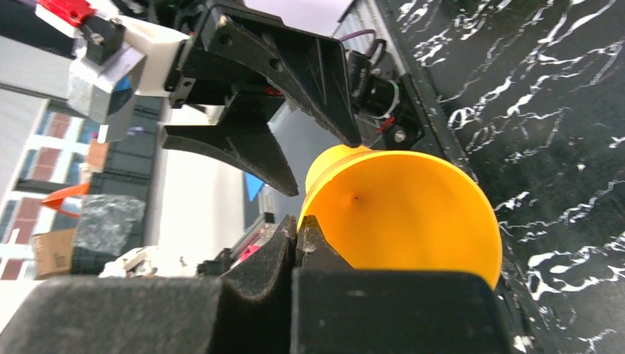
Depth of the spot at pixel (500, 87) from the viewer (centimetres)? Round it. 39 cm
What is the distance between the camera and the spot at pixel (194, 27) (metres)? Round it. 0.25 m
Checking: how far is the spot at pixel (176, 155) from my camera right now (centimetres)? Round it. 241 cm
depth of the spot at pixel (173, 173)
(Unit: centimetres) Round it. 236 cm
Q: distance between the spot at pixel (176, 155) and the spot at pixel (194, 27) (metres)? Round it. 2.34 m
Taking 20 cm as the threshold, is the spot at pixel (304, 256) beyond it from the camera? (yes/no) no
